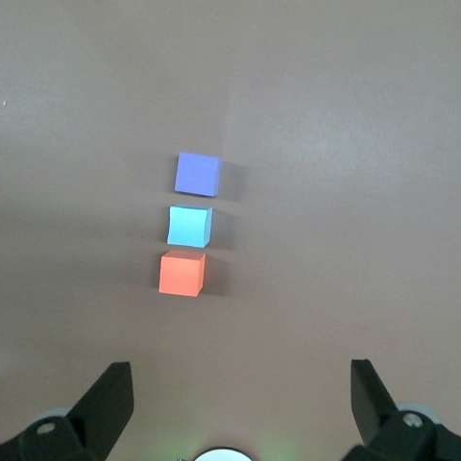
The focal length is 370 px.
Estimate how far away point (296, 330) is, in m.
0.671
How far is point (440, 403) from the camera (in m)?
0.689
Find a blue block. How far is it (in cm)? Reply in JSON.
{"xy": [199, 170], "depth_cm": 56.8}
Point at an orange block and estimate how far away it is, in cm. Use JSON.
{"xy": [181, 268], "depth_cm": 59.4}
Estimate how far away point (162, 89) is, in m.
0.614
